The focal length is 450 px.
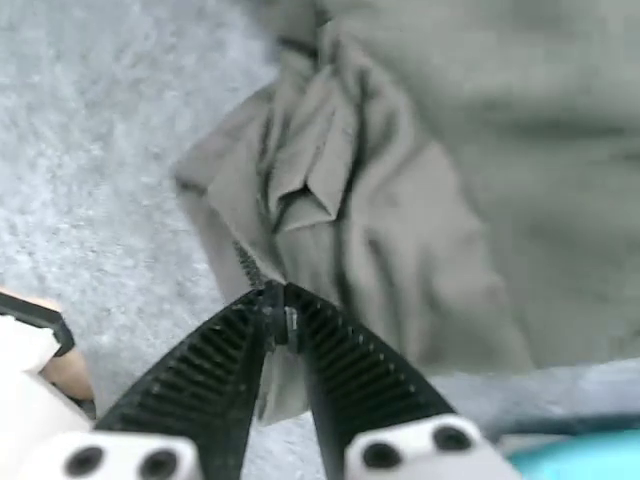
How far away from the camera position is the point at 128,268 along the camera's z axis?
0.559ft

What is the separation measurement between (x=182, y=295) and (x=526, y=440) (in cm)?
15.5

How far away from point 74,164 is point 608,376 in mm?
214

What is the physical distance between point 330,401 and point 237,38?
0.328 feet

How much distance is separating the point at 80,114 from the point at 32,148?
0.87 inches

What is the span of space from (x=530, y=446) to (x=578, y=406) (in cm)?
2.7

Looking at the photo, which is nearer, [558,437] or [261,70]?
[261,70]

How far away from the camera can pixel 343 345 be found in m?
0.106

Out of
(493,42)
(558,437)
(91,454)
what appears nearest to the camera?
(91,454)

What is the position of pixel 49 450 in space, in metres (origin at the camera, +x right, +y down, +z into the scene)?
(-0.042, 0.034, 0.072)

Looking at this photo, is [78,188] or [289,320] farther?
[78,188]

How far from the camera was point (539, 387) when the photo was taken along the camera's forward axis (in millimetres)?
186

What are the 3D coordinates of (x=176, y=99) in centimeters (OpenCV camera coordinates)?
(-4.2, -4.1, 13.8)

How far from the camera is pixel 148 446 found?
74 millimetres

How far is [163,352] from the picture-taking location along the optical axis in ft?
0.624

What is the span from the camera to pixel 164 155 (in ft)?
0.484

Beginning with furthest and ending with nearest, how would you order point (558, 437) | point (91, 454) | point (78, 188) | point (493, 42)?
point (558, 437)
point (78, 188)
point (493, 42)
point (91, 454)

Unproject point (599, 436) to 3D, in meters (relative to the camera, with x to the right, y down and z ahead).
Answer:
(0.113, 0.080, 0.180)

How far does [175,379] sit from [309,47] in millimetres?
93

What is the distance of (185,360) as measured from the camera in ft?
0.321

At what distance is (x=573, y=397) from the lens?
188 mm

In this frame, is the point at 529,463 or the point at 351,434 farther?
the point at 529,463

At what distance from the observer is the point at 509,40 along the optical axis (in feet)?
0.400
